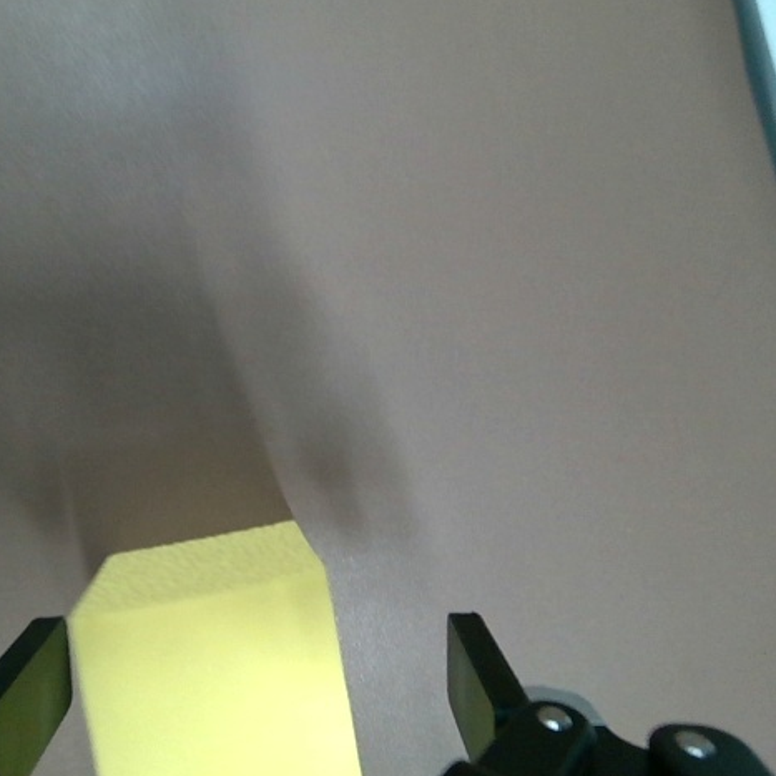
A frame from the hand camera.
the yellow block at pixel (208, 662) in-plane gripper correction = left by 0.5 inches, then down by 0.1 inches
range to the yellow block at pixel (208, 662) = 6.0 inches
